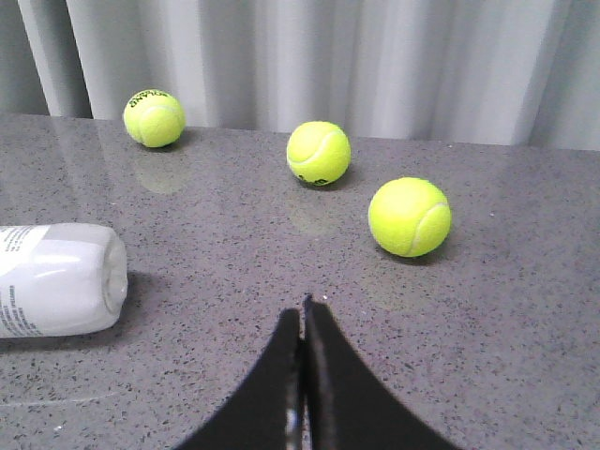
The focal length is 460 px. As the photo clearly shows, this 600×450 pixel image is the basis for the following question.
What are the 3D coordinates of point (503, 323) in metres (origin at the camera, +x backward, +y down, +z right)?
(-0.334, 0.079, 0.148)

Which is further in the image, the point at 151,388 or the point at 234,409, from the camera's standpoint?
the point at 151,388

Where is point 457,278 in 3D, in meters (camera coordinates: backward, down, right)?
(-0.372, 0.052, 0.128)

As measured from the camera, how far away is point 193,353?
0.306m

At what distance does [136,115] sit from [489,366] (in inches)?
16.97

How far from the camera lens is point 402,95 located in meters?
0.580

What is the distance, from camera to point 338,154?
463mm

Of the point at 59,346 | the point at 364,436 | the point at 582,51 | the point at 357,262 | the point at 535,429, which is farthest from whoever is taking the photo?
the point at 582,51

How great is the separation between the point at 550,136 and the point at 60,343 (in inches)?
23.99

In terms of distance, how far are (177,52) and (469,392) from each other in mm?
499

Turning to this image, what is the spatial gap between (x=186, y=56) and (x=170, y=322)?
1.224 ft

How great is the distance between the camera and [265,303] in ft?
1.133

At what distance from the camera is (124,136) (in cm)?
59.0

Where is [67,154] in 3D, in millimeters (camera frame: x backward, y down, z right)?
(-545, -70, -268)

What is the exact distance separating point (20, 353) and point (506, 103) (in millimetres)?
564

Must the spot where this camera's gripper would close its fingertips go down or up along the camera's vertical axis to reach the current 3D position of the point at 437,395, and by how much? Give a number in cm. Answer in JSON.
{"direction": "down", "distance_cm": 7.9}

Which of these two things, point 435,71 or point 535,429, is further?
point 435,71

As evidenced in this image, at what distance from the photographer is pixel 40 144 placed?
1.854 feet

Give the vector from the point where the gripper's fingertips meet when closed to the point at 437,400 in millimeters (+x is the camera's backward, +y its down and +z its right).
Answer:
(-164, 81, 82)

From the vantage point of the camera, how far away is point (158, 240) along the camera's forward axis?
1.341ft

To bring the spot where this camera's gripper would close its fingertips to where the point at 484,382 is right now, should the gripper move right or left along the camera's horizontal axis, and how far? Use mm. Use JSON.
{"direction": "right", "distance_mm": 115}

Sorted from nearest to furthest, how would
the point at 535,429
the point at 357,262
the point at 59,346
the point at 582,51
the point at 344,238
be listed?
the point at 535,429
the point at 59,346
the point at 357,262
the point at 344,238
the point at 582,51

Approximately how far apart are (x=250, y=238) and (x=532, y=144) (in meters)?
0.433

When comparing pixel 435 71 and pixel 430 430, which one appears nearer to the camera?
pixel 430 430

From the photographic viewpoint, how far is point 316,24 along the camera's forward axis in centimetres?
54.3

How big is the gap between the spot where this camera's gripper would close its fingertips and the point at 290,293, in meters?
0.240

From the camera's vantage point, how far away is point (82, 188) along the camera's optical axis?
1.578 ft
